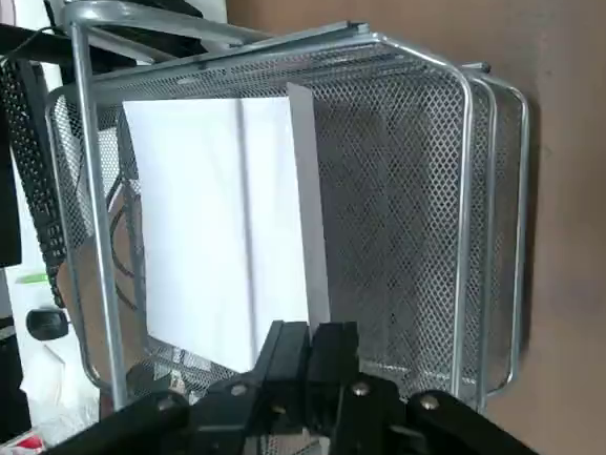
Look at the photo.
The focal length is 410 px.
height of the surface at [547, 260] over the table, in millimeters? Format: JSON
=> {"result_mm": 0}
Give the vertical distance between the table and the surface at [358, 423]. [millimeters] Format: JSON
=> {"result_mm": 306}
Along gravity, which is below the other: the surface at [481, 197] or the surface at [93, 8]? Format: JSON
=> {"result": "surface at [481, 197]"}
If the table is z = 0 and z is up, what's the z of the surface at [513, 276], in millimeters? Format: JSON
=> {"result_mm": 41}
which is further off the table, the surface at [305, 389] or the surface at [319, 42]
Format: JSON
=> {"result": "surface at [305, 389]"}
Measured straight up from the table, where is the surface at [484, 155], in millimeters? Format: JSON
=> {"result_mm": 105}
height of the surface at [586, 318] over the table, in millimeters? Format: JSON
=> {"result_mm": 0}
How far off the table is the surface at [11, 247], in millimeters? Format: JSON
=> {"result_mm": 136}
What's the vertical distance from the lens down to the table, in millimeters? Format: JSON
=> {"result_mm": 379}
